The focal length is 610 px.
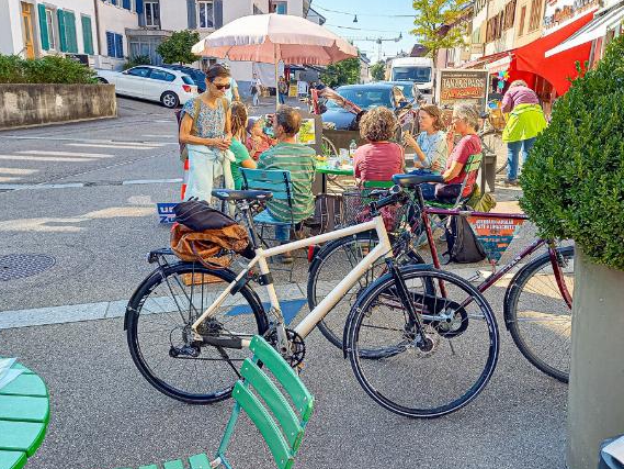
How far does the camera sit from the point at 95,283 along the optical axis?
5.42 metres

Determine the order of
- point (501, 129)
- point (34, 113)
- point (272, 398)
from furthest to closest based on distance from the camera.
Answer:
1. point (34, 113)
2. point (501, 129)
3. point (272, 398)

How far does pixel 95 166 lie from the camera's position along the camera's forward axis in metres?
11.7

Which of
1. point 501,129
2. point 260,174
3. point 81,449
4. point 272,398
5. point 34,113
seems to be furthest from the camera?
point 34,113

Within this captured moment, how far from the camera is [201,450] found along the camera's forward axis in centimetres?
303

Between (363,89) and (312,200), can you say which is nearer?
(312,200)

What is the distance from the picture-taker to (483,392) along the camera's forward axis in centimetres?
355

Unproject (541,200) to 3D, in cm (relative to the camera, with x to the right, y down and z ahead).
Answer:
(96, -14, 255)

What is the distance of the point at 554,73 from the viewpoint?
39.8 feet

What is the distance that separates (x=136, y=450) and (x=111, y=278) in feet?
9.19

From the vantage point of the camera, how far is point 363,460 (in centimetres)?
294

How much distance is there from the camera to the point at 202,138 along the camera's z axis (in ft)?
20.4

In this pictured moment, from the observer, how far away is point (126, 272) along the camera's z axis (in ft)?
18.8

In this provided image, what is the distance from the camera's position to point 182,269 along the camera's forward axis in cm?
333

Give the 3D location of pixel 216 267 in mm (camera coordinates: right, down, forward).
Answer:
(-518, 179, 3325)

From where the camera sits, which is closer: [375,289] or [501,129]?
[375,289]

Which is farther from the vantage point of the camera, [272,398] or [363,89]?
[363,89]

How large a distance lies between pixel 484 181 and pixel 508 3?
26.5 meters

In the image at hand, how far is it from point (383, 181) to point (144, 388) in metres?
3.09

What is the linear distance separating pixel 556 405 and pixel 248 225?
1995 millimetres

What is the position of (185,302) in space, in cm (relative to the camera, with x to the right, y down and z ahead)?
(-69, 37, 336)

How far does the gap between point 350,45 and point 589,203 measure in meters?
9.16

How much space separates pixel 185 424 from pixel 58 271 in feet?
10.0
